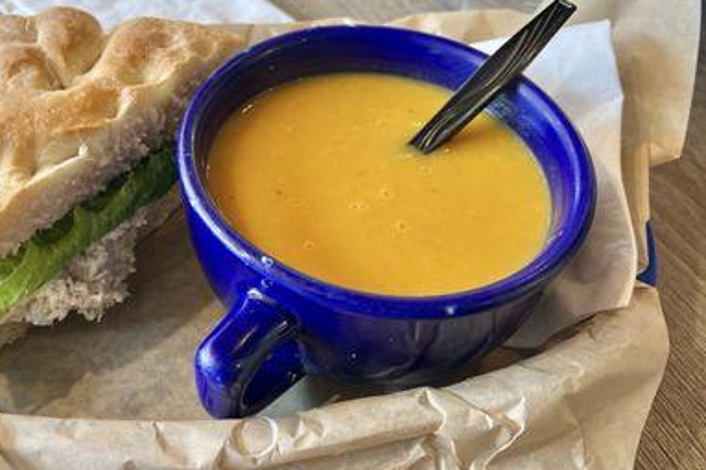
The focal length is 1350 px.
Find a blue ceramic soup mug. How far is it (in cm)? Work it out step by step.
Location: (332, 314)
Endpoints: (196, 376), (539, 89)
Apparent size = √((539 − 196)² + (376 − 89)²) = 447 px
Physical size ≈ 13.7 cm
Depth = focal length × physical size ÷ apparent size = 1350 × 13.7 ÷ 447 = 41.4 cm
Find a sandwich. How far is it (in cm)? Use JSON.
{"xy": [23, 185], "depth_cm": 42.8}
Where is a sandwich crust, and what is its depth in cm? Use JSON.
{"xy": [45, 126], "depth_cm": 44.2}
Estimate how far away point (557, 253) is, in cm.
41.0
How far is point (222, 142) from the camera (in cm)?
46.3
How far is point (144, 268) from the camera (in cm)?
48.5
